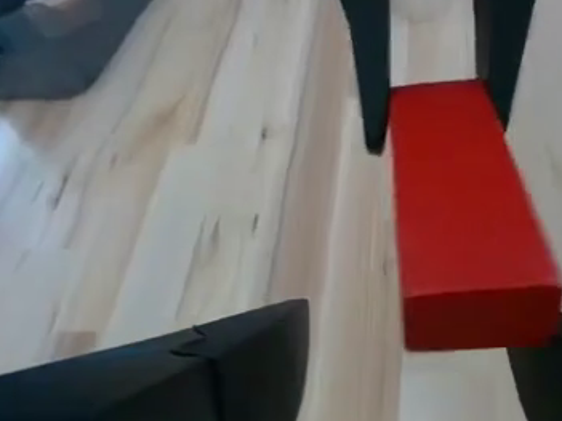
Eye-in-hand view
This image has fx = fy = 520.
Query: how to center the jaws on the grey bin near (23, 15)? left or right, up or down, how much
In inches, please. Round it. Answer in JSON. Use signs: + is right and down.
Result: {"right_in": -10, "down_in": -3}
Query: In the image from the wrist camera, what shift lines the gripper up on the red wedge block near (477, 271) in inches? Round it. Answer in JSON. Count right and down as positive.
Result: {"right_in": 0, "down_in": -1}
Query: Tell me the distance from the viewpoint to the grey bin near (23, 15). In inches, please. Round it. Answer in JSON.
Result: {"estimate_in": 15}
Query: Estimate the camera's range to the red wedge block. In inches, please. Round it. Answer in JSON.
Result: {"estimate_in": 3}
